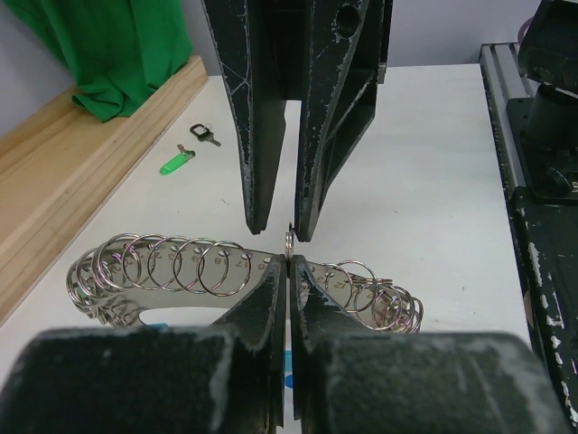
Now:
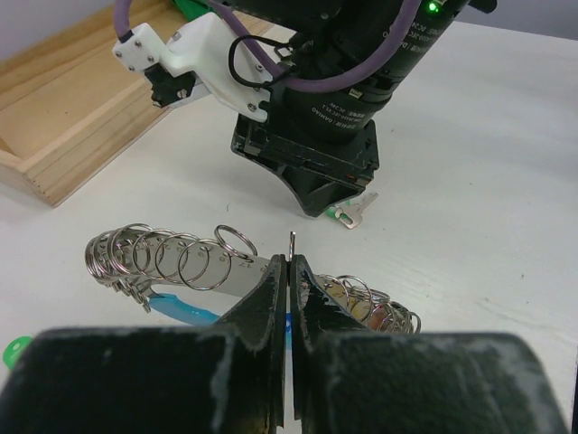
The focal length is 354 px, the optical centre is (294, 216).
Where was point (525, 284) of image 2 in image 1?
[468, 295]
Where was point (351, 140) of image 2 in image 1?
moved
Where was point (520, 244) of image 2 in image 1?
[454, 258]
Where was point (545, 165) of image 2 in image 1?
[457, 177]
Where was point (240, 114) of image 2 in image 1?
moved
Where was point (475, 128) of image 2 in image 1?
[388, 159]
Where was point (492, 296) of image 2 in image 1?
[442, 316]
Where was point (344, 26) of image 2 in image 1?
moved
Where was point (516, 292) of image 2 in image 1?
[462, 306]
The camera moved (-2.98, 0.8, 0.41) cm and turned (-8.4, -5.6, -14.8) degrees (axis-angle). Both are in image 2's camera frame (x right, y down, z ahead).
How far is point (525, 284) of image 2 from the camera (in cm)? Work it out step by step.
Same point in image 1: (468, 295)
Lens distortion: small
With the camera's turn undone = (468, 295) rotated by (8.4, 5.6, 14.8) degrees = (486, 292)
Parallax in x = 486 - 525 = -39 px
Pixels from centre = 486 - 294 = 192 px
Depth = (focal length * move right - pixels from centre * move ahead) / parallax = (354 * (-2.98) - 192 * 0.41) / (-39) = (-1054.92 - 78.72) / (-39) = -1133.64 / (-39) = 29.1 cm
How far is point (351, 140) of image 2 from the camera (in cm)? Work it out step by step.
Same point in image 1: it moved, so can't triangulate
Depth ≈ 23.8 cm
